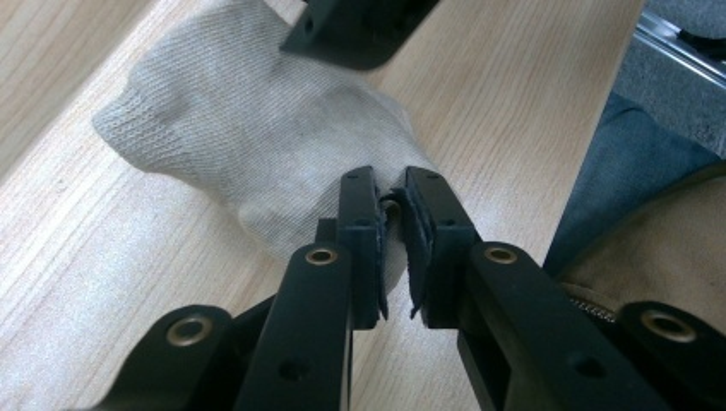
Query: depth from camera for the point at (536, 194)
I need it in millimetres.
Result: It's 138 mm away.
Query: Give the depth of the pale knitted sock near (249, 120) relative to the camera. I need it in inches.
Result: It's roughly 3.4 in from the lens.
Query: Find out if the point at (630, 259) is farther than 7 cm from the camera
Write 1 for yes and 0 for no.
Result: 1
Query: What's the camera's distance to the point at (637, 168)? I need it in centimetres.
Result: Maybe 22.0 cm.
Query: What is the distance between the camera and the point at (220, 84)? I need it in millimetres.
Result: Its depth is about 80 mm.
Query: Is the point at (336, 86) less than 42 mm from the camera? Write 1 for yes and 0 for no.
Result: 0
